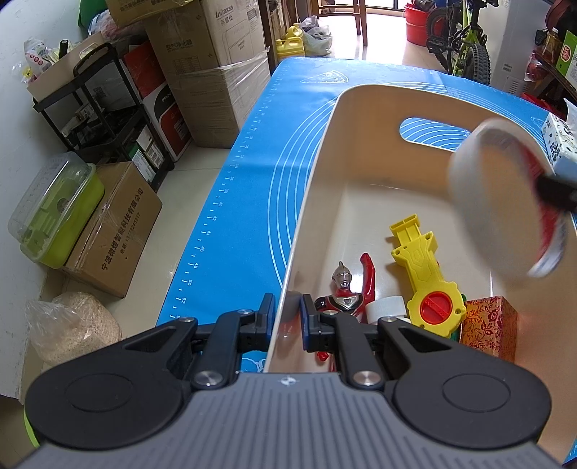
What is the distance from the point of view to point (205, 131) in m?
0.991

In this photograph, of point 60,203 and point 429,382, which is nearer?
point 429,382

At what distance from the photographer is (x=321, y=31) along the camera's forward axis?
1.302 meters

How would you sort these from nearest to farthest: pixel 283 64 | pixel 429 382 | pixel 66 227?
1. pixel 429 382
2. pixel 283 64
3. pixel 66 227

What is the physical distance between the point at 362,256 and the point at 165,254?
73.6cm

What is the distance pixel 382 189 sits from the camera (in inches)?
10.91

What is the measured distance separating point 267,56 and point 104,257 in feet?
3.277

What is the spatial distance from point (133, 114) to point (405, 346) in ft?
3.284

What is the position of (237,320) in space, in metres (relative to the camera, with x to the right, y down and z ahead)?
(-0.019, 0.031, 0.094)

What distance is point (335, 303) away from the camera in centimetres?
20.4

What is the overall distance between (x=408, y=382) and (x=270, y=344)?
0.057m

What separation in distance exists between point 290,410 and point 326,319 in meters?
0.053

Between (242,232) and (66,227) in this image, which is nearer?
(242,232)

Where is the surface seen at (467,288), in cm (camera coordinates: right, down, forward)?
(17.2, 5.0, 21.4)

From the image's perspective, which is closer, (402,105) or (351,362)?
(351,362)

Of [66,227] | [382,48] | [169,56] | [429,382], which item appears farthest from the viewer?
[382,48]

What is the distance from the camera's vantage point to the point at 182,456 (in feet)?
0.112

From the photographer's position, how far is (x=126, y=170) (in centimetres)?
71.8

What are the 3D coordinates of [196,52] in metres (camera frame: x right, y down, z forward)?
(-0.290, -0.577, 0.664)

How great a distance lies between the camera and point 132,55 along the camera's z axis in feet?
2.063

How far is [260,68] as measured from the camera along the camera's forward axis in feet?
3.074

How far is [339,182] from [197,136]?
0.972 m

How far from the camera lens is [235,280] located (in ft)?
0.823
